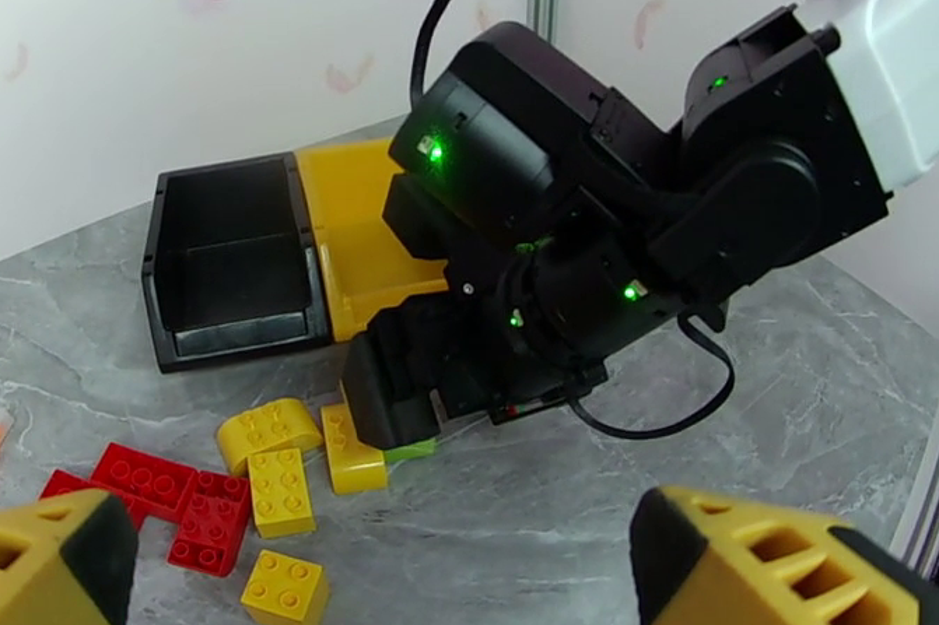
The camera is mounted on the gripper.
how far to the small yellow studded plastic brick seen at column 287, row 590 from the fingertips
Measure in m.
0.191 m
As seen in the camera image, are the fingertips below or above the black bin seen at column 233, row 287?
below
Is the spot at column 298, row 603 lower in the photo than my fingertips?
yes
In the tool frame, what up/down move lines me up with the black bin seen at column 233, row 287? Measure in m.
0.167 m down
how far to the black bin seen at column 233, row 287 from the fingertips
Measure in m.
0.402 m
